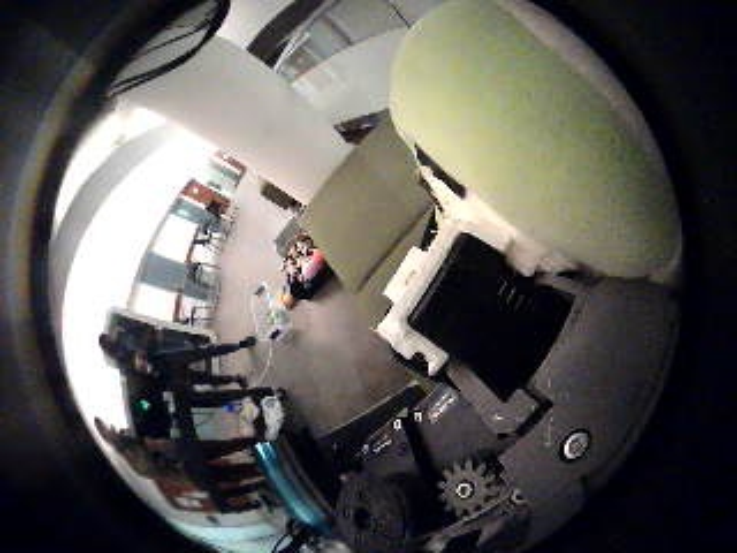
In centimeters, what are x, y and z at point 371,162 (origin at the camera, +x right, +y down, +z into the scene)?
(2.2, -46.7, 66.1)

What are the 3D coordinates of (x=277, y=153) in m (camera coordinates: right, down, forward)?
(-0.528, -0.702, 0.821)

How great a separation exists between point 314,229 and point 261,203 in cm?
315.7

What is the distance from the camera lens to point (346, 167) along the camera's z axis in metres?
0.755

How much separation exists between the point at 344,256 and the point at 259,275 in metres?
1.967

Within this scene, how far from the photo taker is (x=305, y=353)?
1181 millimetres

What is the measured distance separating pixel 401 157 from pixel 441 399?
0.768 meters

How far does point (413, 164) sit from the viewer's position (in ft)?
1.759

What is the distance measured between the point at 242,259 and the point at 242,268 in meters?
0.233

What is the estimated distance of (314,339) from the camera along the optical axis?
117.0 cm

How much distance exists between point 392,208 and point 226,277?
12.781ft

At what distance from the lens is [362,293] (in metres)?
0.505

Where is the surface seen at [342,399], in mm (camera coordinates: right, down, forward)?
(-153, 793, 909)

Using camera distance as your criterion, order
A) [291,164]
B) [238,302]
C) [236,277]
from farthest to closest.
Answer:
[236,277] > [238,302] > [291,164]

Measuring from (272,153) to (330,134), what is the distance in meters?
0.385

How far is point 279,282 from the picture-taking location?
1.693 meters

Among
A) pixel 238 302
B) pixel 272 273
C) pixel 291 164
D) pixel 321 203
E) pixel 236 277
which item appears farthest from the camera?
pixel 236 277

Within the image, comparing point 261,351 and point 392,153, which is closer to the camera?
point 392,153

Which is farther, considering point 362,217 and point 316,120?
point 316,120

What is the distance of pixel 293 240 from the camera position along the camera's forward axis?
138.1cm

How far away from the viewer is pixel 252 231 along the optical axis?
276.0 centimetres

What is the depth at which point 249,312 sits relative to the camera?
6.275ft

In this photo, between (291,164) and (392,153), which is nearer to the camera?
(392,153)
